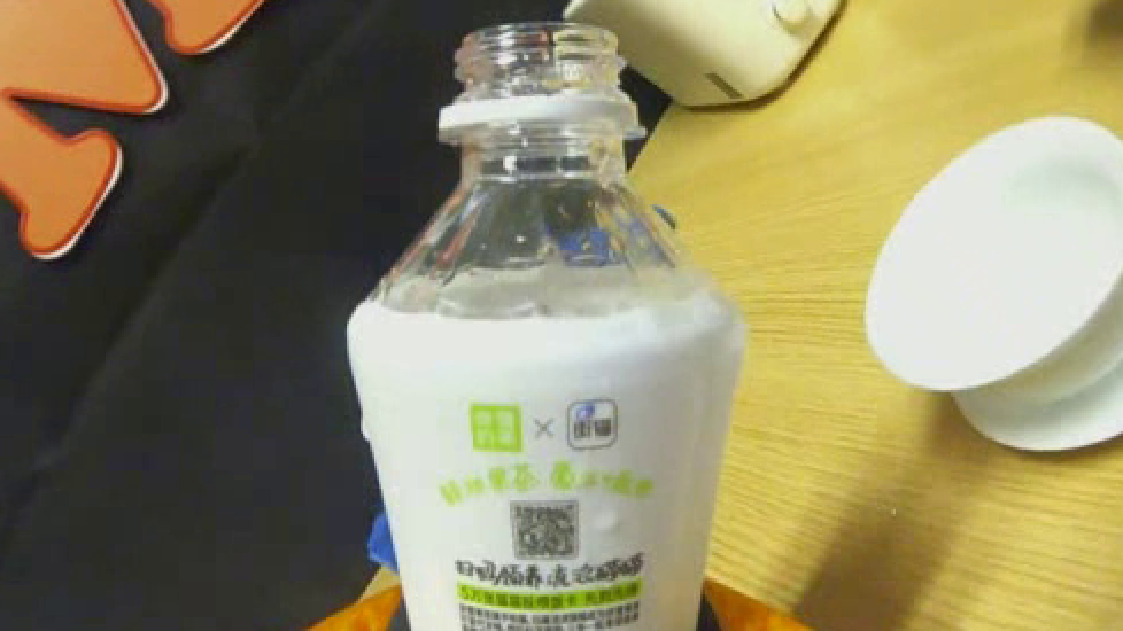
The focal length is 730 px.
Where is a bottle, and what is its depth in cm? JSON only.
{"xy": [540, 340], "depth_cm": 8.5}
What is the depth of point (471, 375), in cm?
8.7
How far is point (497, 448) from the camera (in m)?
0.089
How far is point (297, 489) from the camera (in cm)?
61.7
